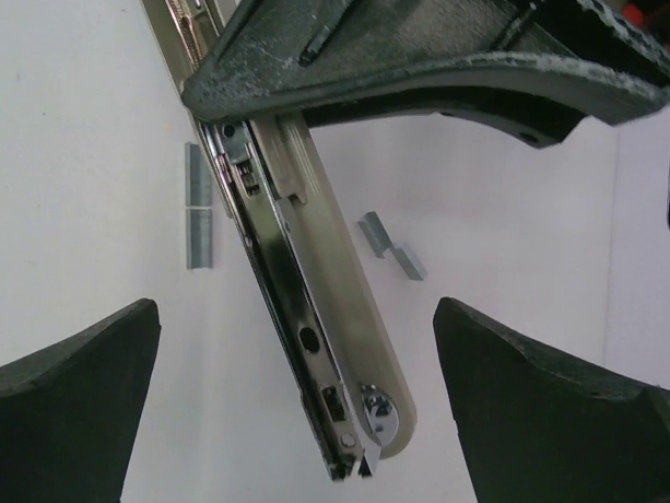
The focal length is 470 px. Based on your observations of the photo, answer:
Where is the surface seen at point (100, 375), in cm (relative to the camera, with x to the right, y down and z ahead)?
(-5.2, 2.7, 9.9)

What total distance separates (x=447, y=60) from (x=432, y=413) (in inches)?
13.15

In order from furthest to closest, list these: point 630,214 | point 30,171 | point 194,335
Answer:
point 630,214 → point 194,335 → point 30,171

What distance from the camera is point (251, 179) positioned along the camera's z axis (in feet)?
0.468

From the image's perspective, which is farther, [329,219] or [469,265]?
[469,265]

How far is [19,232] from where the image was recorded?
0.210 metres

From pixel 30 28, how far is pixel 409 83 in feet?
0.632

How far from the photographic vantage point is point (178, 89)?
14.0 cm

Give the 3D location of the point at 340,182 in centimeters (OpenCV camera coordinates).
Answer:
(0.3, -4.8, 32.7)

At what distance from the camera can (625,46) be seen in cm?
11.2

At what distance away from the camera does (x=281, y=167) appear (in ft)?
0.475

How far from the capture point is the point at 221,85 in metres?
0.129

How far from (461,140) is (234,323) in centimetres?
24.9

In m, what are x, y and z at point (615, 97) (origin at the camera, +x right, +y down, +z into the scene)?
(0.067, -0.037, 0.117)

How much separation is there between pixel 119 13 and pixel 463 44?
194mm

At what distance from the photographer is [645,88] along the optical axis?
0.367 feet

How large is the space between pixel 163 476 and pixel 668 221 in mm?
265

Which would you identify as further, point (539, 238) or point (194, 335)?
point (539, 238)

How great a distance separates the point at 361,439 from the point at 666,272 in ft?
1.728

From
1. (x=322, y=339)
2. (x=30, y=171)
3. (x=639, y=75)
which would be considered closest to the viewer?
(x=639, y=75)

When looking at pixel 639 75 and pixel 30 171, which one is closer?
pixel 639 75

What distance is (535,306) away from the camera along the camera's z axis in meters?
0.484

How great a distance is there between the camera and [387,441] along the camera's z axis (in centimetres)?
16.9
